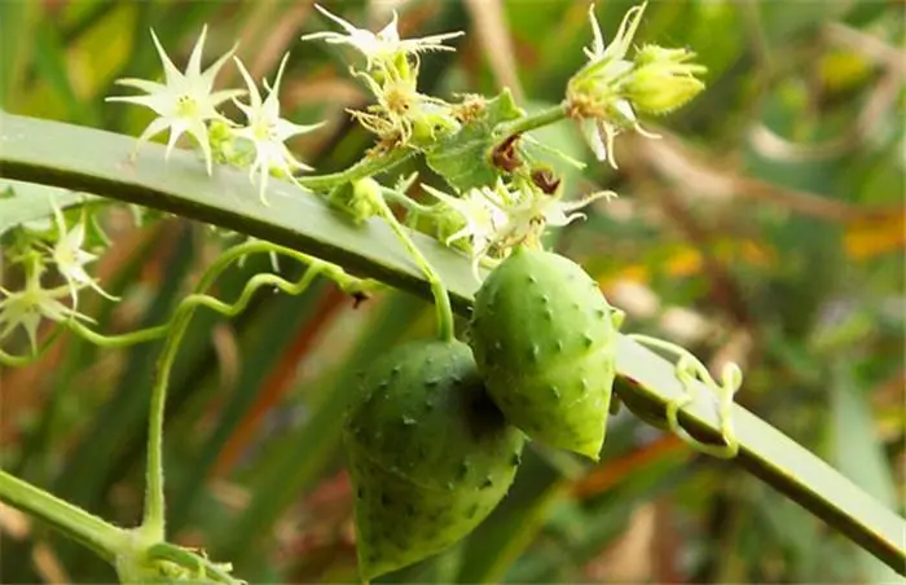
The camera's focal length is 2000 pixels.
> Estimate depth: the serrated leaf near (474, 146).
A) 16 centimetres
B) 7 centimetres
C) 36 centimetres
A)
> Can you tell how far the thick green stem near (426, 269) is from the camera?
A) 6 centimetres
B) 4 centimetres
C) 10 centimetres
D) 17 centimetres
D)
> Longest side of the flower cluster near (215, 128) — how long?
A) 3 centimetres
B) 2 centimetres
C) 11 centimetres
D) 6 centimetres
B)
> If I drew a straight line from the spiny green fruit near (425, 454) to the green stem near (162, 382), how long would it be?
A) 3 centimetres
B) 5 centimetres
A)
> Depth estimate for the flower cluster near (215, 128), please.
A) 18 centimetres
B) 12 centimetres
A)
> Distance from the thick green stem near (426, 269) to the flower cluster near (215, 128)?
2 centimetres
